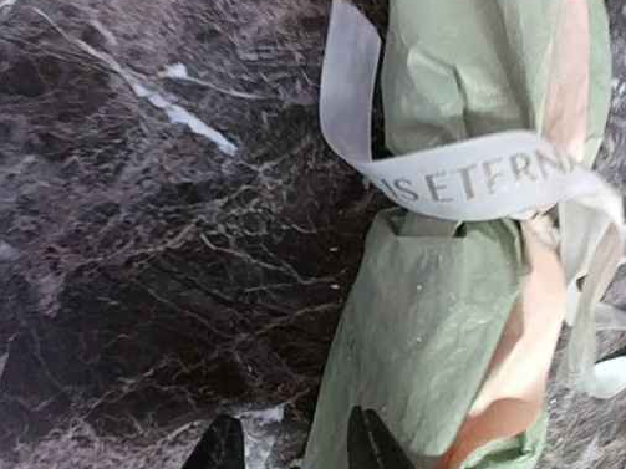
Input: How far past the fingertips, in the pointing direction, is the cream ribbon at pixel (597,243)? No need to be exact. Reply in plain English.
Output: The gripper's remaining advance to be level with the cream ribbon at pixel (597,243) is 4 centimeters.
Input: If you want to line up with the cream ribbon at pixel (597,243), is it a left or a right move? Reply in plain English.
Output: To bring the tool in line with the cream ribbon at pixel (597,243), nudge it right.
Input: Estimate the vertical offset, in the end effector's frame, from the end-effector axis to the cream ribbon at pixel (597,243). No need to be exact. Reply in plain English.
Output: The up/down offset of the cream ribbon at pixel (597,243) from the tool axis, in the tool frame, is 3 centimeters up.
